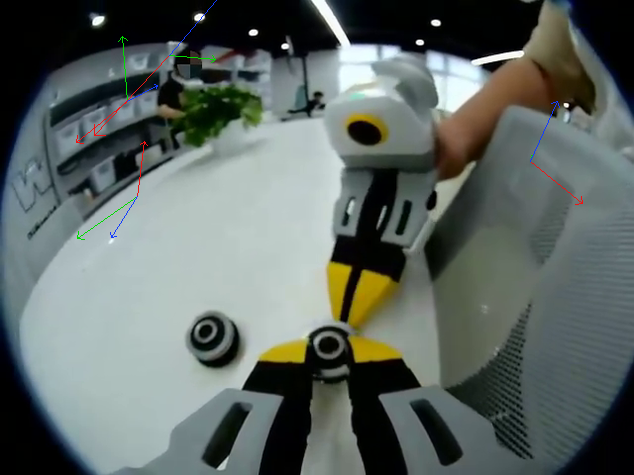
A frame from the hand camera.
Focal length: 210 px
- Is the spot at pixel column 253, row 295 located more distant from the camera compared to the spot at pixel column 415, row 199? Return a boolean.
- true
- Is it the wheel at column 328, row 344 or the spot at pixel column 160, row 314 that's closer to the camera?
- the wheel at column 328, row 344
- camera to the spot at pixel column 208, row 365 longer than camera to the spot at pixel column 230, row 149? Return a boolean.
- false
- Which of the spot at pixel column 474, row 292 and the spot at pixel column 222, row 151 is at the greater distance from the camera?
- the spot at pixel column 222, row 151
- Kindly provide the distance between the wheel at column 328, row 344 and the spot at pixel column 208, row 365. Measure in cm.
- 9.3 cm
